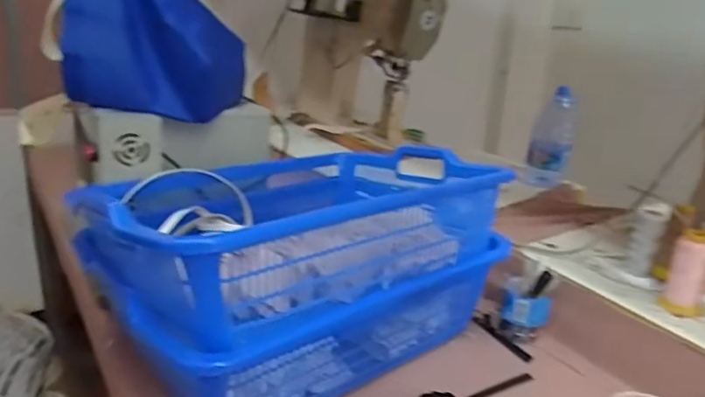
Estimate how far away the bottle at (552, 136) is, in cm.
136.6
